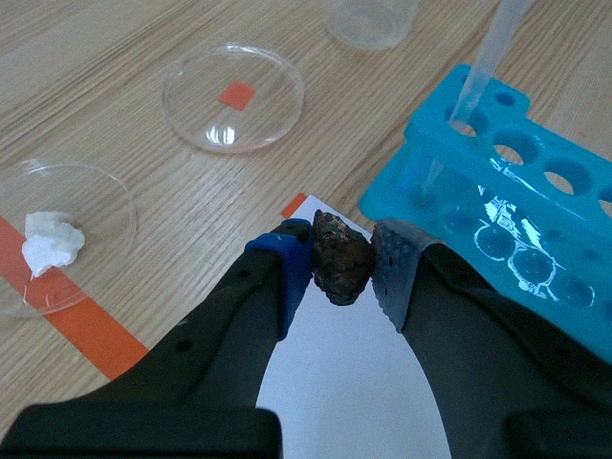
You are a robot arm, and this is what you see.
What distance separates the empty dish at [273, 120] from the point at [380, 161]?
~7.3 cm

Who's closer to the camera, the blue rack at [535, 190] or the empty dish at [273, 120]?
The blue rack

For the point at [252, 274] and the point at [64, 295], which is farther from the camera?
The point at [64, 295]

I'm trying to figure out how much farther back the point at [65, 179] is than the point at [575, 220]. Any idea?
~8.3 cm

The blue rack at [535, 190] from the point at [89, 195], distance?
~22.0 cm

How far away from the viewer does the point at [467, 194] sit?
~20.6 cm

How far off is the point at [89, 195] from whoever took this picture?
~21.1 cm

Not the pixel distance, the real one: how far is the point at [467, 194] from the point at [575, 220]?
~7.6 cm

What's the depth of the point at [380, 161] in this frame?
~23.2 cm

